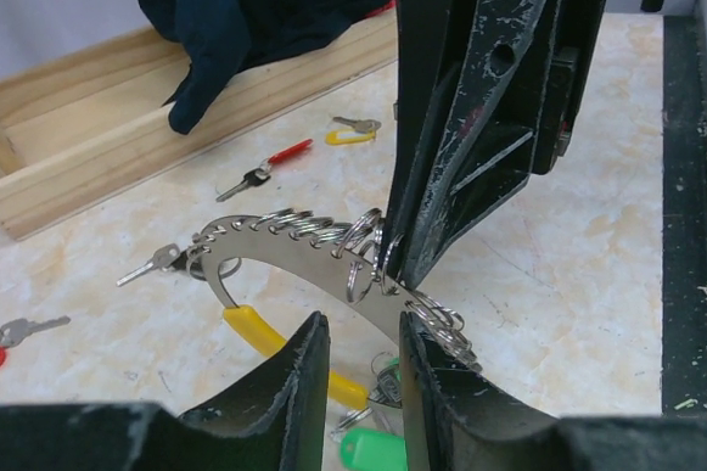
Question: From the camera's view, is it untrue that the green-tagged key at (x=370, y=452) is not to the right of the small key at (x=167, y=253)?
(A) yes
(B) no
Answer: (A)

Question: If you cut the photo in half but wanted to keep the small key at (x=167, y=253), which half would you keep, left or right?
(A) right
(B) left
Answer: (B)

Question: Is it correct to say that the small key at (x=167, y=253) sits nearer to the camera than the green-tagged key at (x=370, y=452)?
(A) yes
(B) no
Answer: (B)

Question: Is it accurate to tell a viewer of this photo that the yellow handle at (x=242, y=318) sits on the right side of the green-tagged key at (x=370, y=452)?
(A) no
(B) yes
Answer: (A)

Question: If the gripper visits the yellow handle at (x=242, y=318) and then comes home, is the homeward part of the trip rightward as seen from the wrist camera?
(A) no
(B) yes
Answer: (B)

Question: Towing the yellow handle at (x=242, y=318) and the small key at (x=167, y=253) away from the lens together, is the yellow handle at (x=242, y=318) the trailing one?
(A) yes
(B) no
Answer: (A)

